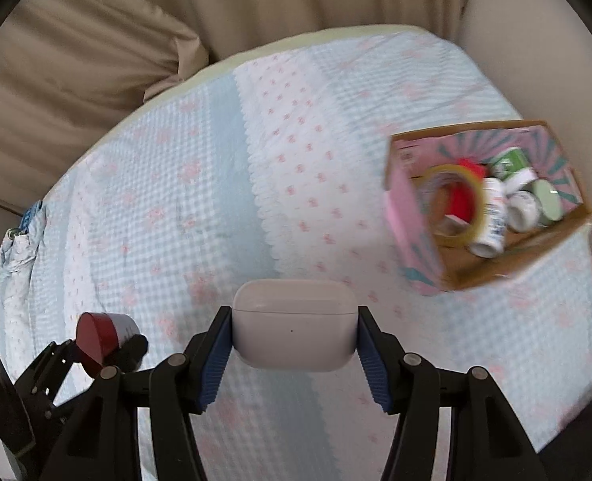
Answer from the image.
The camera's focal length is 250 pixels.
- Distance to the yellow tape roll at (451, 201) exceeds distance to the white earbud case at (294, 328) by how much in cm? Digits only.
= 17.2
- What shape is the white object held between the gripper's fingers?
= It is a rounded rectangle.
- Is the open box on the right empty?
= No, it has several items inside it.
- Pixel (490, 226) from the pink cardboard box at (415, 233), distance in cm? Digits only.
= 11.2
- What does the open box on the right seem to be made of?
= Cardboard
